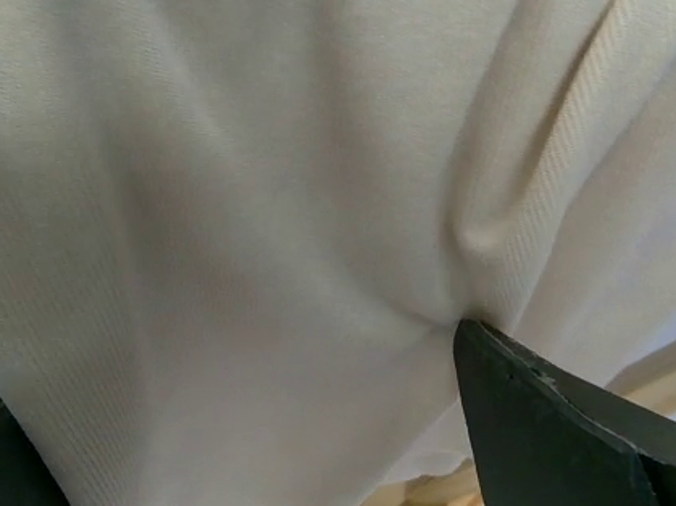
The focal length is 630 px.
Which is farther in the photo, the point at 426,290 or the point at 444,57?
the point at 426,290

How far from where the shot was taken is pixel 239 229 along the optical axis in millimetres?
113

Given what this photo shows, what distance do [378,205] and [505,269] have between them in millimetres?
30

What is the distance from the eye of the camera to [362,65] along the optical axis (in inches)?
4.11

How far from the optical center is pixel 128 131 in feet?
0.311

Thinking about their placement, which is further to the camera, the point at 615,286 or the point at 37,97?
the point at 615,286

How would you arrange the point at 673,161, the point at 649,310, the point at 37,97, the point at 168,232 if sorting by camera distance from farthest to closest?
the point at 649,310
the point at 673,161
the point at 168,232
the point at 37,97

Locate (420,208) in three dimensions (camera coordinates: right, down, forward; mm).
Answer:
(16, -8, 122)

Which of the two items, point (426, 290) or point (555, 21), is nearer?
point (555, 21)

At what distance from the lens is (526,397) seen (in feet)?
0.354

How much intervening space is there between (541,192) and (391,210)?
0.094 feet

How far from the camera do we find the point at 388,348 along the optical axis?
141 millimetres

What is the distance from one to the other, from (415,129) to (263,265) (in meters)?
0.037

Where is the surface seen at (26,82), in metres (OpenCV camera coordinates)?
(-0.042, -0.023, 0.083)

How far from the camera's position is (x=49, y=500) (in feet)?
0.333

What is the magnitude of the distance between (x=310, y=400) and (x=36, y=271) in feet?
0.232

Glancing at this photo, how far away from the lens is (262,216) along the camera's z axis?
0.374 ft

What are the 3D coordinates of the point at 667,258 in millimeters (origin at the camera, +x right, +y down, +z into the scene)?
(78, 1, 153)

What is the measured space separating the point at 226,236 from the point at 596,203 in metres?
0.078

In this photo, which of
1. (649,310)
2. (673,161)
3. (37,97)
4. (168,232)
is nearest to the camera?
(37,97)

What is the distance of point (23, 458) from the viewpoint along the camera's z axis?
0.093 m

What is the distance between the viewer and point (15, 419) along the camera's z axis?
9.1cm
